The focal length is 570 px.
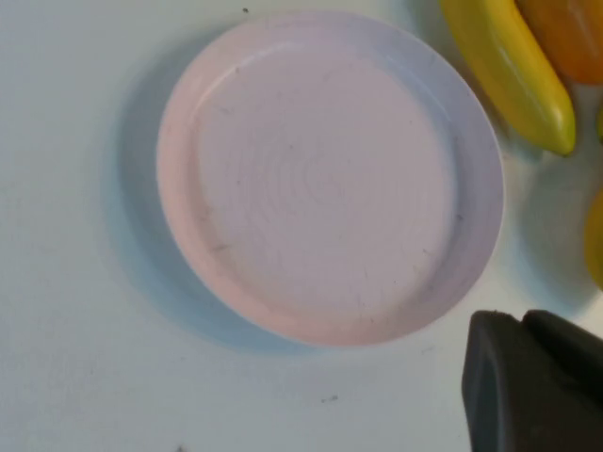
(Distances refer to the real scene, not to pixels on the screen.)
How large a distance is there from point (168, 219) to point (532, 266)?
0.202m

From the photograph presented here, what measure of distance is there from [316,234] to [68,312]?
12.6 cm

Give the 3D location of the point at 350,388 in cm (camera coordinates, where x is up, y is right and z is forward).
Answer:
(-7.8, 2.6, 28.5)

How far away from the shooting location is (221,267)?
279 millimetres

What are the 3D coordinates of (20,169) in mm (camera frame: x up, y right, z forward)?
(31, -135, 279)

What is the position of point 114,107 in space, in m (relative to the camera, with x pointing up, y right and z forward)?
(0.065, -0.095, 0.296)

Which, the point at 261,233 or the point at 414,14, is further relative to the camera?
the point at 414,14

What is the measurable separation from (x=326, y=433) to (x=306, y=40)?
0.686 feet

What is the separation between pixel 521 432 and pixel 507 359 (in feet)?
0.071

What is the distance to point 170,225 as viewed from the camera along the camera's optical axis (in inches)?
10.64

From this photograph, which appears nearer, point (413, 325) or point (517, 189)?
point (413, 325)

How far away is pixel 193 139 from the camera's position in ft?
0.968

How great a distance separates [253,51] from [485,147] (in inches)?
5.52

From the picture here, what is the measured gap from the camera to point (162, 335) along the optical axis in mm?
274

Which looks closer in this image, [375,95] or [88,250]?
[88,250]

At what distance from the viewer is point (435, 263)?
308 mm

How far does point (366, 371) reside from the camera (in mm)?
289

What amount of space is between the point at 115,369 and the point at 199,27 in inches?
7.36

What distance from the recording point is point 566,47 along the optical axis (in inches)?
13.14

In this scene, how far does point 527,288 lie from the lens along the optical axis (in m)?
0.318

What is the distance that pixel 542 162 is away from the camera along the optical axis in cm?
34.0
